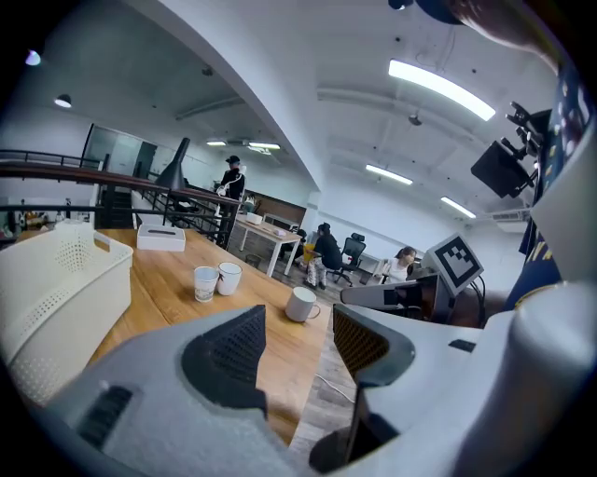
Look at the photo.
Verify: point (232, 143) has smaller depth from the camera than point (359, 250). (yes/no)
No.
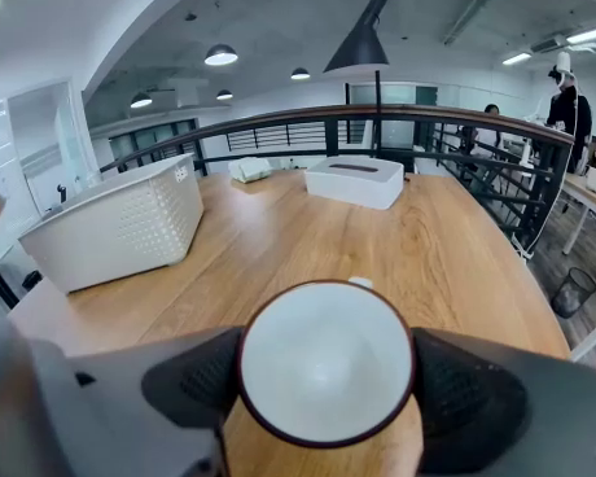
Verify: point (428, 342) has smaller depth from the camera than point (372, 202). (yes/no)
Yes.
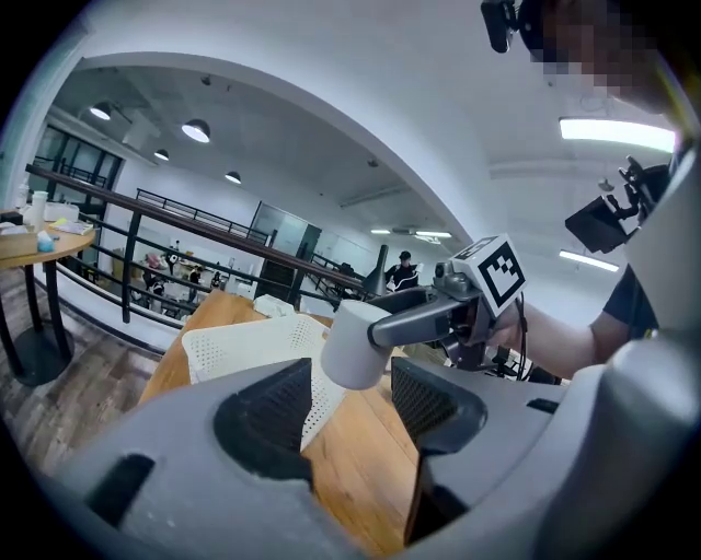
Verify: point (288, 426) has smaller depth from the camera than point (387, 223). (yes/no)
Yes.
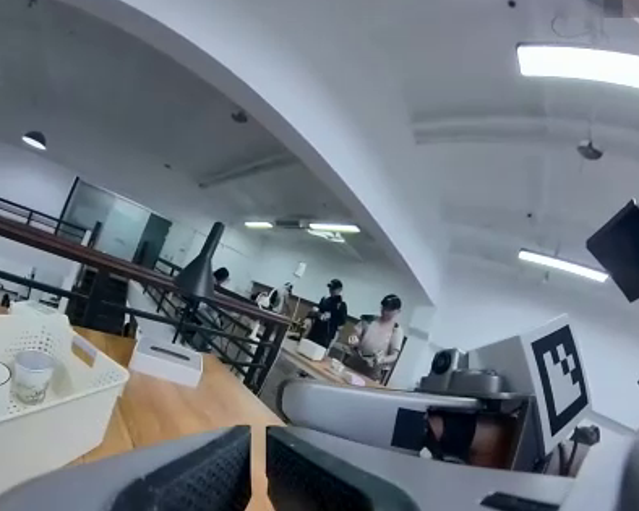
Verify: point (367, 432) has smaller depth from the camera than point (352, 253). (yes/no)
Yes.
